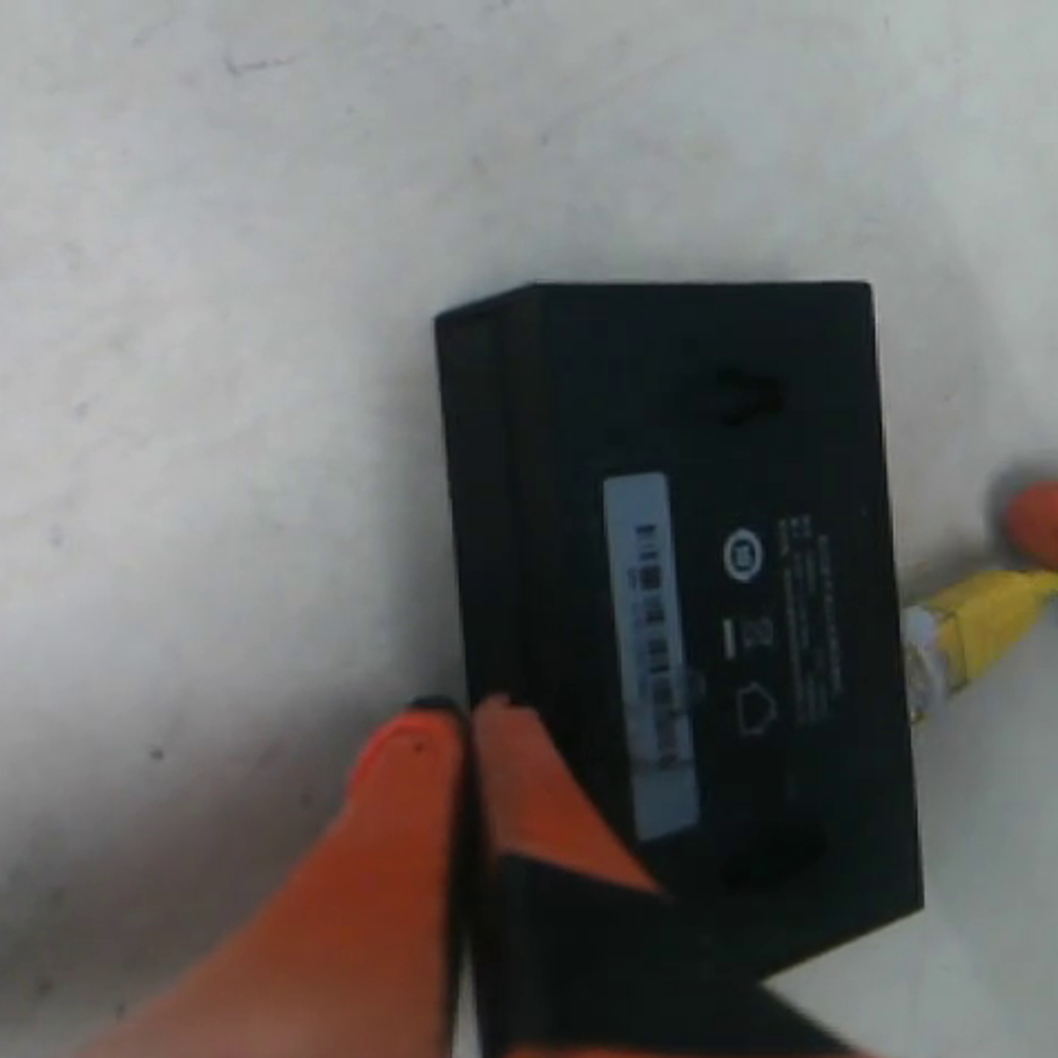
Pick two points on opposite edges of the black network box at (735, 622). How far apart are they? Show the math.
Real span ≈ 5.7 cm
Edges: (466, 646), (896, 609)
Span in pixels = √((896 - 466)² + (646 - 609)²) = 432 px
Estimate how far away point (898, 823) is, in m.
0.142
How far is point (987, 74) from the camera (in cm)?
19.1
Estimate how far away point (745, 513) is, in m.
0.130
